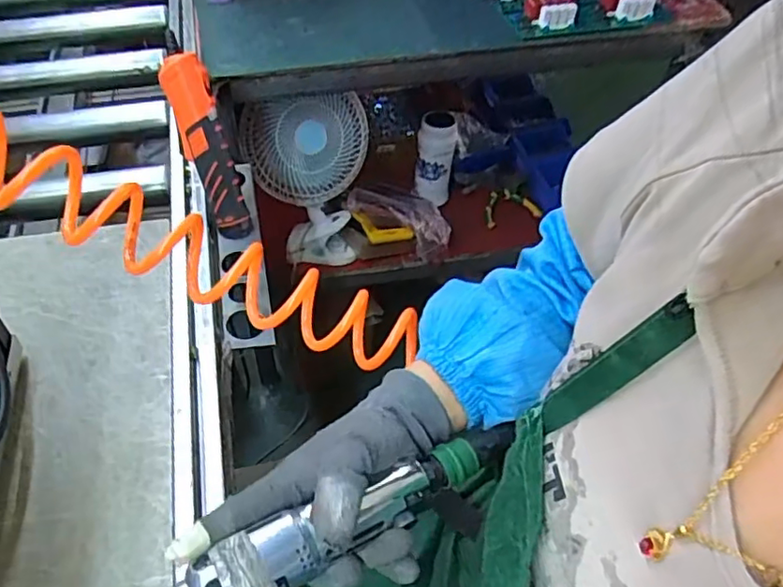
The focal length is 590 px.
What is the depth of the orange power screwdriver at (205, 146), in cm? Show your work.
Edge pixels: (174, 53), (237, 239)
Actual size across the view: about 21.5 cm
Size in pixels = sqrt((237 - 174)^2 + (239 - 53)^2) = 196 px
Depth = focal length * actual size / size in pixels = 590 * 21.5 / 196 = 64.7 cm
